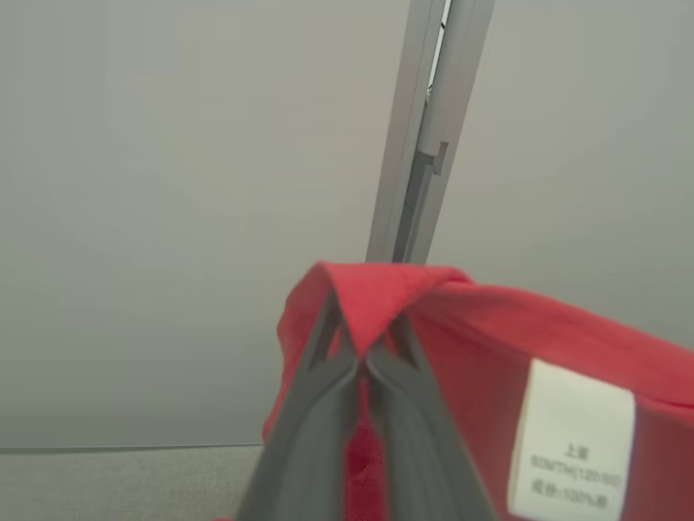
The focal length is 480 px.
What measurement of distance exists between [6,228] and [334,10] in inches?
14.48

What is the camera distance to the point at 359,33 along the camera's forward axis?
41.4 cm

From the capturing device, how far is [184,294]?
1.714 feet

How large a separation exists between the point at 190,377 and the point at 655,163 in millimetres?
591

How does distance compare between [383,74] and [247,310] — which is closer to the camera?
[383,74]

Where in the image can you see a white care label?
(571, 448)

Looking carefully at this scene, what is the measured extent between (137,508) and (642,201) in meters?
0.569

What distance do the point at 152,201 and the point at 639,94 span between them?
49.9cm

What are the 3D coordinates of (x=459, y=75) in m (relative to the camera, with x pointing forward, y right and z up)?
(0.448, 0.108, 0.176)

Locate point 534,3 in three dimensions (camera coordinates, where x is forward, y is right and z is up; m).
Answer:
(0.421, 0.171, 0.233)

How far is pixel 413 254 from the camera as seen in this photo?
21.25 inches

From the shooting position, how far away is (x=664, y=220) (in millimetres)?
549

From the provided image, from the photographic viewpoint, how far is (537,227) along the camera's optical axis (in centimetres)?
53.8

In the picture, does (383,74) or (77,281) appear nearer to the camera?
(383,74)

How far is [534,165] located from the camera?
0.499 meters

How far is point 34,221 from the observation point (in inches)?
18.27

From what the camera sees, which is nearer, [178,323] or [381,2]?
[381,2]

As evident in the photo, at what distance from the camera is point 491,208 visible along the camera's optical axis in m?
0.521
